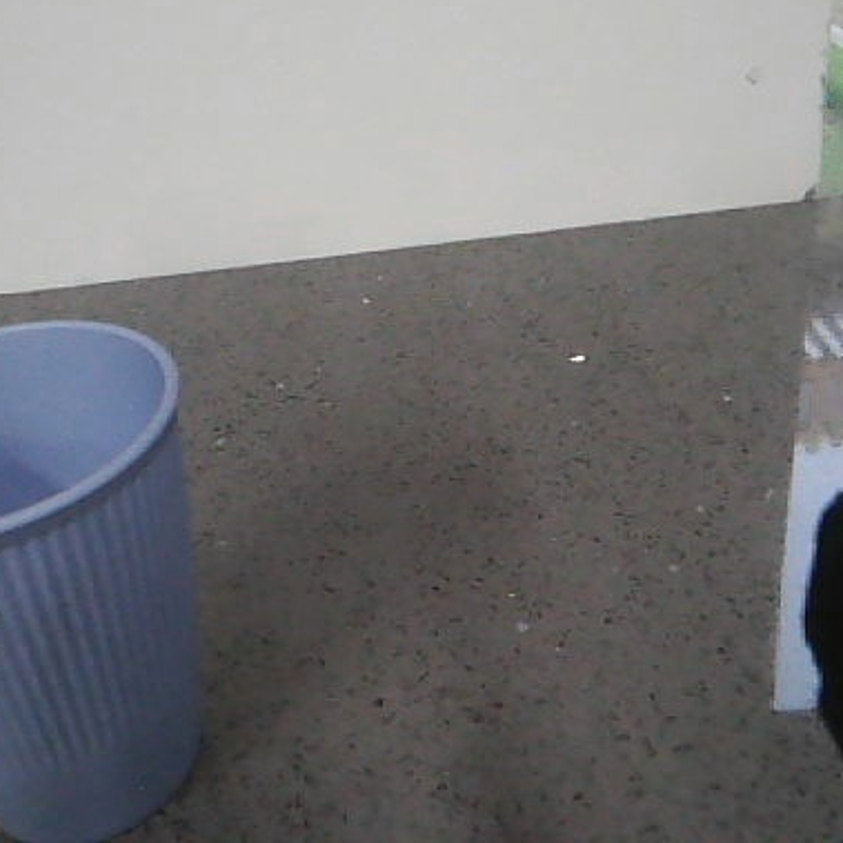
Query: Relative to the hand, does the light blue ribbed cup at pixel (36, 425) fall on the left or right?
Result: left
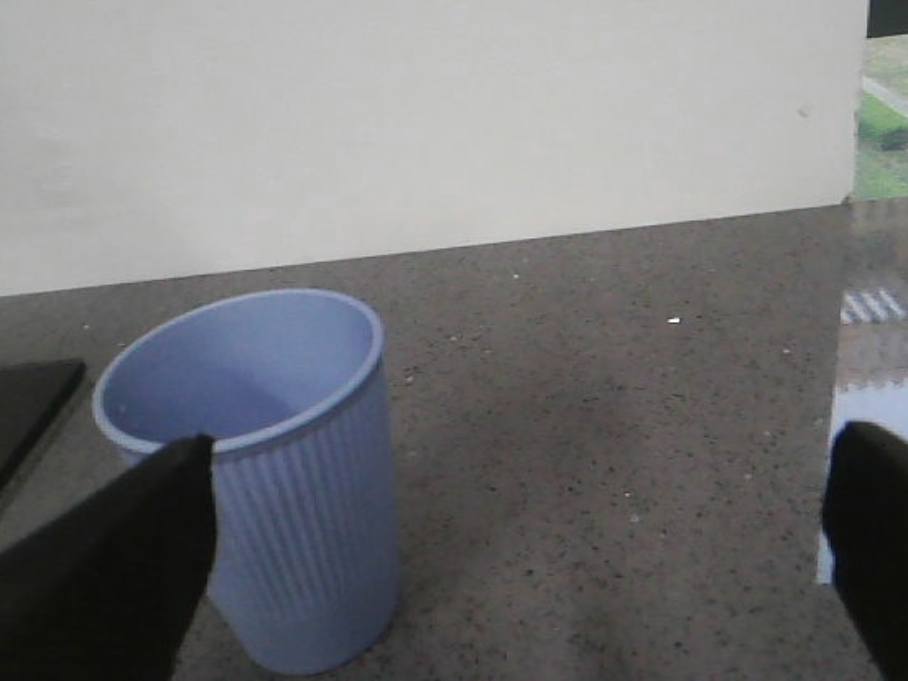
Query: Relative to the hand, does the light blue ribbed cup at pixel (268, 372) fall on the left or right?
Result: left
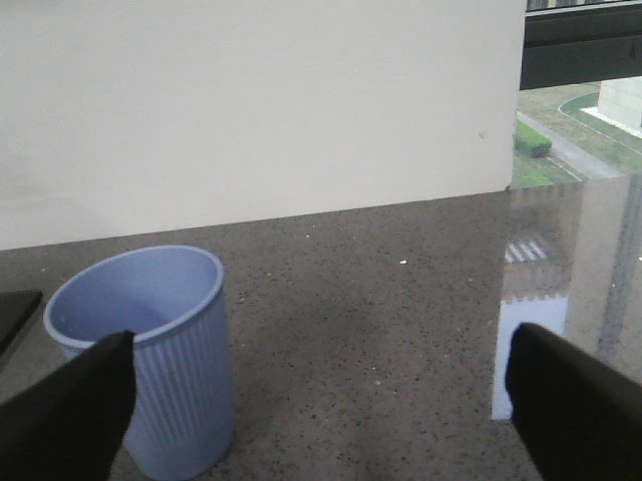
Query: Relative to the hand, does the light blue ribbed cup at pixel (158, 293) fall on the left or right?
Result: left
